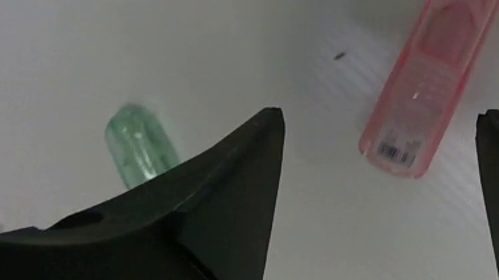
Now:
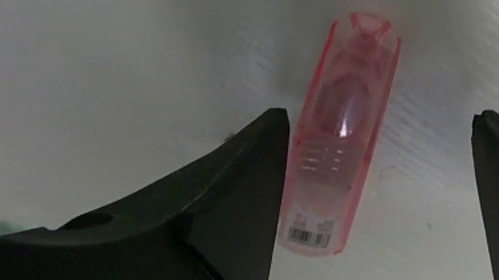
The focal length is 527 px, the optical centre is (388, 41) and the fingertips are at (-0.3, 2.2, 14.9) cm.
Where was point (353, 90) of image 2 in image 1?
[460, 16]
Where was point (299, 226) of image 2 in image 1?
[390, 141]
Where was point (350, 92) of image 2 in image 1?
[456, 18]
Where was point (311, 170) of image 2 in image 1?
[409, 88]
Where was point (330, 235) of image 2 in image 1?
[415, 156]
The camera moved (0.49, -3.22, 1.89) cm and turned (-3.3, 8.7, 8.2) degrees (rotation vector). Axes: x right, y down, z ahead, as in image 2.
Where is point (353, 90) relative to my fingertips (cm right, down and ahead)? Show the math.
Match in image 1: (460, 16)
Lens distortion: small
Without the rotation = (460, 16) rotated by (3.3, -8.7, -8.2) degrees = (373, -18)
Shift in y = -18 - 90 = -108 px
Pixels from centre = -18 - 41 = -59 px
Depth = (focal length * move down - pixels from centre * move ahead) / shift = (527 * (-3.22) - (-59) * 1.89) / (-108) = (-1696.94 - (-111.51)) / (-108) = -1585.43 / (-108) = 14.7 cm
Right of the camera = (x - centre x) * depth / focal length = (353 - 388) * 14.7 / 527 = -1.0 cm
Down from the camera = (y - centre y) * depth / focal length = (90 - 41) * 14.7 / 527 = 1.4 cm
From the fingertips = (right, down, depth) - fingertips = (-1.0, 1.4, 14.7) - (-0.3, 2.2, 14.9) = (-0.7, -0.8, -0.2) cm
Between the fingers? yes
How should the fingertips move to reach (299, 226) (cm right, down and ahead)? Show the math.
Match in image 1: (390, 141)
Lens distortion: small
Without the rotation = (390, 141) rotated by (3.3, -8.7, -8.2) degrees = (322, 115)
Shift in y = 115 - 226 = -111 px
Pixels from centre = 115 - 41 = 74 px
Depth = (focal length * move down - pixels from centre * move ahead) / shift = (527 * (-3.22) - 74 * 1.89) / (-111) = (-1696.94 - 139.86) / (-111) = -1836.8 / (-111) = 16.5 cm
Right of the camera = (x - centre x) * depth / focal length = (299 - 388) * 16.5 / 527 = -2.8 cm
Down from the camera = (y - centre y) * depth / focal length = (226 - 41) * 16.5 / 527 = 5.8 cm
From the fingertips = (right, down, depth) - fingertips = (-2.8, 5.8, 16.5) - (-0.3, 2.2, 14.9) = (-2.5, 3.6, 1.6) cm
Between the fingers? no
